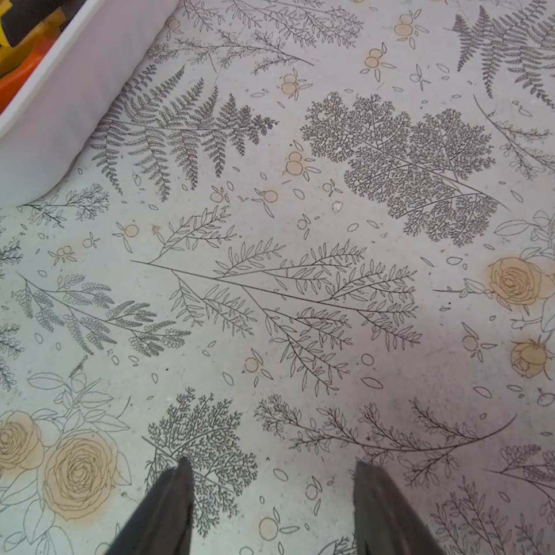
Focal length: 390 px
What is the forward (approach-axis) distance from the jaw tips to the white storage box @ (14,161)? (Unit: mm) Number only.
143
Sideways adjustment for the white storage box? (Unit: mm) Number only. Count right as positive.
-135
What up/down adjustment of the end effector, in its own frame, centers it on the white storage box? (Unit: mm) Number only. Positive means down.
-46
